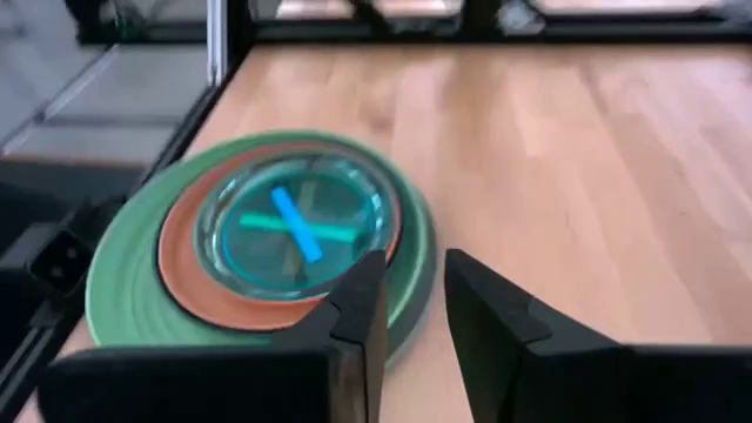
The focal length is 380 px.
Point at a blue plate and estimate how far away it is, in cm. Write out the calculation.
Location: (294, 223)
Endpoints: (195, 226), (398, 226)
Size in the image = 398 - 195 = 203 px
True size ≈ 15.8 cm
Depth = focal length · true size / size in the image = 380 · 15.8 / 203 = 29.6 cm
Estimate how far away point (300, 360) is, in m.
0.036
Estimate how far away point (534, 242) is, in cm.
32.2
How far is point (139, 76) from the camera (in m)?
2.223
